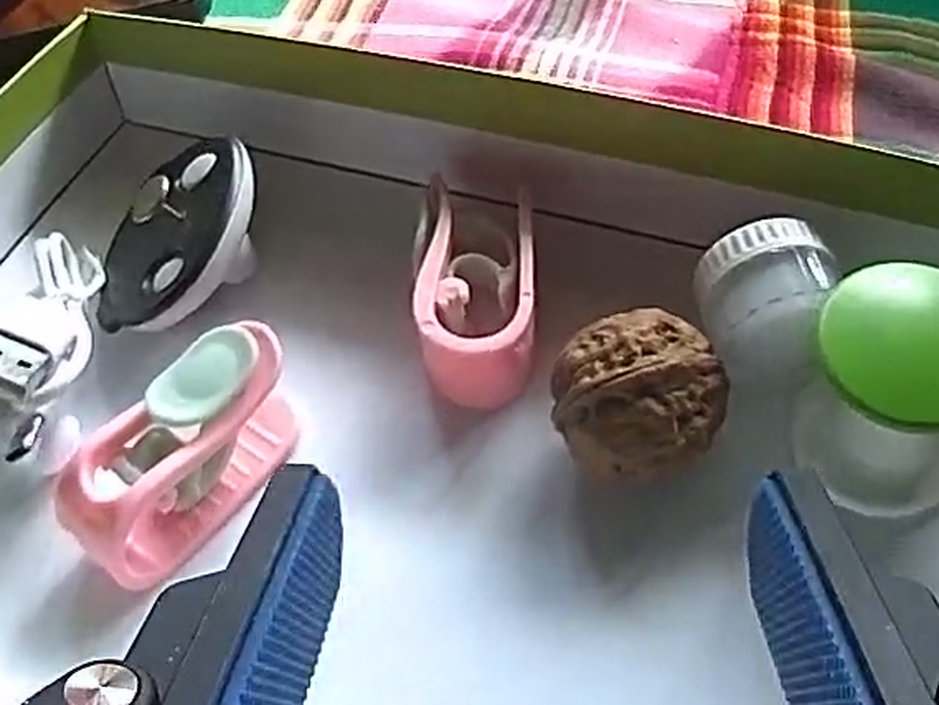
Prompt: Suppose a fan blew on the walnut from the side that faces the centre of the picture. Which way would it get pushed, left or right?
Response: right

Prompt: Which way, right or left, should you tell someone standing behind the camera and facing the same way to turn so the walnut is straight ahead?
Response: right

Prompt: Compared with the right side of the image, does the left side show less or more of the pink holder near (169, 451)?
Response: more

Prompt: Which side should I shove the pink holder near (169, 451) from, left or right, so it slides out of the frame across the closer side edge?
Response: right

